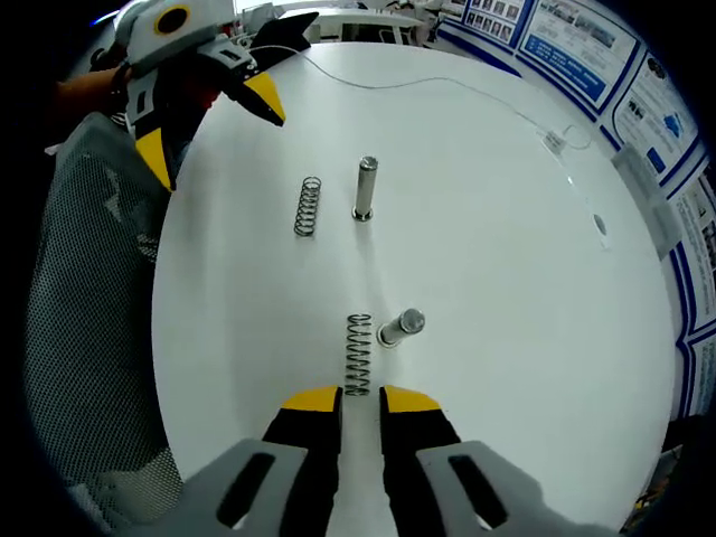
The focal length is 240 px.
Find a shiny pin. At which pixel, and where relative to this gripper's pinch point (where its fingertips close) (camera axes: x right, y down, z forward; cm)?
(402, 327), offset (1.3, -4.0, -2.5)

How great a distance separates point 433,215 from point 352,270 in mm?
86

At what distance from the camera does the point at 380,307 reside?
0.160 m

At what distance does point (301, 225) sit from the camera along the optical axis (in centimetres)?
17.6

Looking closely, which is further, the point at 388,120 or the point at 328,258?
the point at 388,120

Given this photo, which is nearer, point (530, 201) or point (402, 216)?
point (402, 216)

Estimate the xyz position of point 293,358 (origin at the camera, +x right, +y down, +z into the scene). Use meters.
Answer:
(-0.045, 0.053, 0.143)

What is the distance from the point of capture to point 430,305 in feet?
0.534

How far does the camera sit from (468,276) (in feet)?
0.569

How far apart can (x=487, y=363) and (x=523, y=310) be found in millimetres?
59

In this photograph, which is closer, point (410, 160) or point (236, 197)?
point (236, 197)

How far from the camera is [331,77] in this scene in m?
0.290

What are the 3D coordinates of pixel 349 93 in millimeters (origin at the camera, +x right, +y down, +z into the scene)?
(-18, -264, 266)

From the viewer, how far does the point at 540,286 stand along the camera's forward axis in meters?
0.177

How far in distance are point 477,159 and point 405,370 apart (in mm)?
241

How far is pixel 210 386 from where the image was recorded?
12.9 cm

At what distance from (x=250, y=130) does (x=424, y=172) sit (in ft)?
0.696

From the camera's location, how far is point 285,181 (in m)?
0.194
